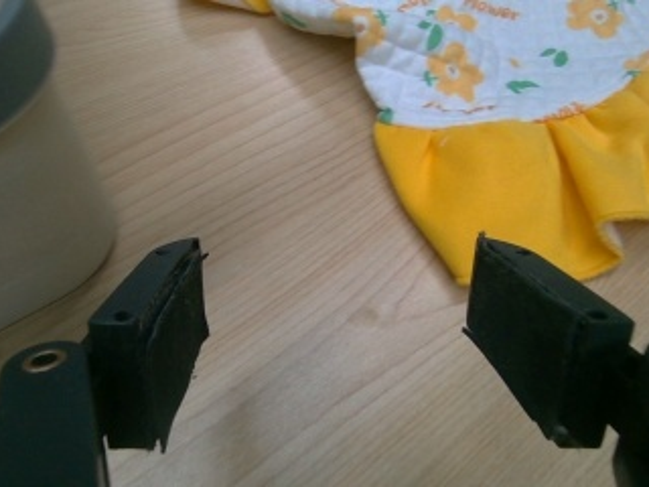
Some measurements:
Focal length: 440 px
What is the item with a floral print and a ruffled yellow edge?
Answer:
A small fabric garment, resembling a dress
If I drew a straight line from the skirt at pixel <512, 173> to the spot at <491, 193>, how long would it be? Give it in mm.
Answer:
Around 13 millimeters
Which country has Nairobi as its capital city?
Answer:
Nairobi is the capital city of Kenya.
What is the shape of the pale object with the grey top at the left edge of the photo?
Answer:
Rounded, roughly cylindrical
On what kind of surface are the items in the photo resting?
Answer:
A light wood-grain surface
